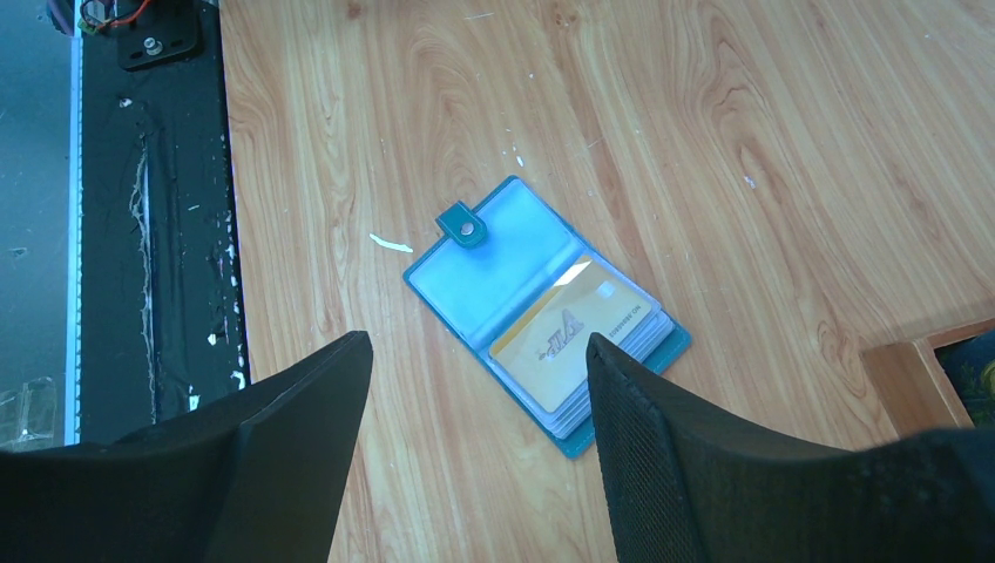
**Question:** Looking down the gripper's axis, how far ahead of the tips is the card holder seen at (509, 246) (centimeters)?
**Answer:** 14.2 cm.

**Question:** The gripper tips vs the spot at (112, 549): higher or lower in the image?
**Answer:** In the image, the gripper tips appear higher than the spot at (112, 549).

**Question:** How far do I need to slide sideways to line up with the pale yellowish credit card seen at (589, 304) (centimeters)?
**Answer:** 6.3 cm right or so.

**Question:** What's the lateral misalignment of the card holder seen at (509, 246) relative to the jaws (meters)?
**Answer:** Roughly 0.016 m right for the card holder seen at (509, 246).

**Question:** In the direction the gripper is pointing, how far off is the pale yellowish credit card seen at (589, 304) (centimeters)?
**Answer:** About 10.1 cm along the axis.

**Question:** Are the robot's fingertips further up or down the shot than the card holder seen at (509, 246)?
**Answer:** In the shot, the robot's fingertips appear further down.

